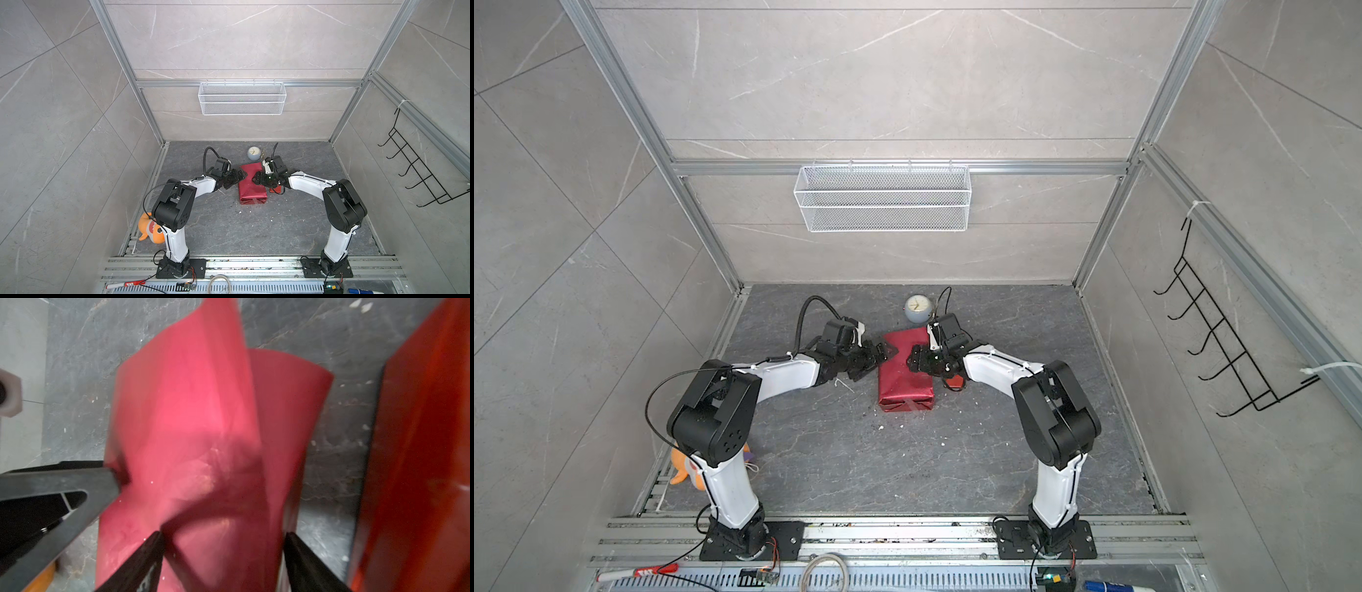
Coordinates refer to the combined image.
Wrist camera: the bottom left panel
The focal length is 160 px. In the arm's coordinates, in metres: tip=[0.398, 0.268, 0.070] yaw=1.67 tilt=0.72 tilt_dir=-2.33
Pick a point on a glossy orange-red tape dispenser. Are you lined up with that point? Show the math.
Glossy orange-red tape dispenser: pixel (419, 450)
Where the gripper would land, going straight down: (255, 509)
Gap right in the picture ≈ 0.080 m
Gap up in the picture ≈ 0.046 m
Picture right, in the arm's axes = (cos(yaw), sin(yaw)) = (cos(1.67), sin(1.67)) = (-0.099, 0.995)
Picture up, in the arm's axes = (-sin(yaw), cos(yaw)) = (-0.995, -0.099)
Move = gap right × picture right + gap up × picture up = 0.080 × (-0.099, 0.995) + 0.046 × (-0.995, -0.099) = (-0.054, 0.075) m
Target = tip + move = (0.398, 0.268) + (-0.054, 0.075) = (0.344, 0.343) m
Length of the move = √((-0.054)² + 0.075²) = 0.092 m
Lined up (within 0.02 m)? 0.092 ≥ 0.02, so no
